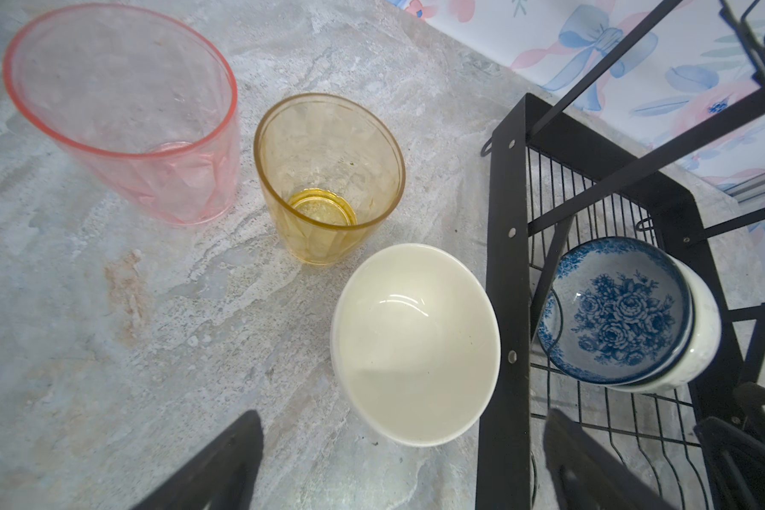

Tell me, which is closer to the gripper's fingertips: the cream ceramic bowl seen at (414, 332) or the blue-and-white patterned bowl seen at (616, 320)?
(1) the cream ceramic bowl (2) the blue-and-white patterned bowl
(1)
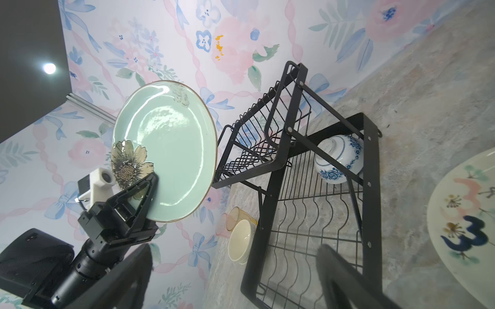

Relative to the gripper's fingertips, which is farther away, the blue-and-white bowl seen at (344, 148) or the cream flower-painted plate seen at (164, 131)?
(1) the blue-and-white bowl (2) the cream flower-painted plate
(1)
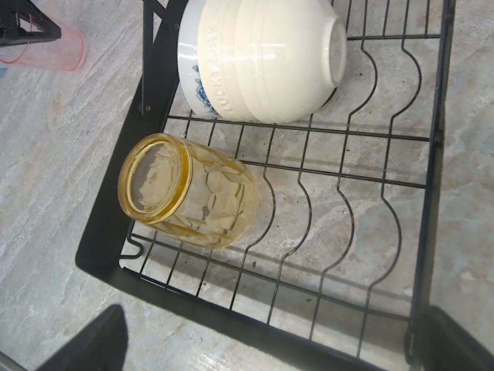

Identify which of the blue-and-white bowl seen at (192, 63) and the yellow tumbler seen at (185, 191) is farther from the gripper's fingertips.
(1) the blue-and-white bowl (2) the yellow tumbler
(1)
